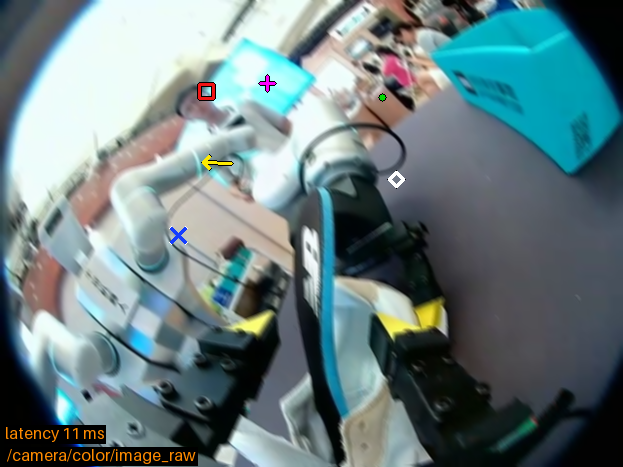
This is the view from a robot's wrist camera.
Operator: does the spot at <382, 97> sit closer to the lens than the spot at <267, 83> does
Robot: No
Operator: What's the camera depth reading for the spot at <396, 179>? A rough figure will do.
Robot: About 0.42 m
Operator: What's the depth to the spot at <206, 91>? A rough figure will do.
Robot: About 1.00 m
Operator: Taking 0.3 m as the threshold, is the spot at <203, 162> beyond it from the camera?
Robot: Yes
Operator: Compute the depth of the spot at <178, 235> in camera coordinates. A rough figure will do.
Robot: About 2.25 m
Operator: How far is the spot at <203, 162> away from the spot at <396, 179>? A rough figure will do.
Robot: About 0.50 m
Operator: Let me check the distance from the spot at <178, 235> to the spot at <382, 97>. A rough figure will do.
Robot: About 3.33 m
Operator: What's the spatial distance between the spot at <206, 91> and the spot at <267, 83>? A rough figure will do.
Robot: About 0.47 m
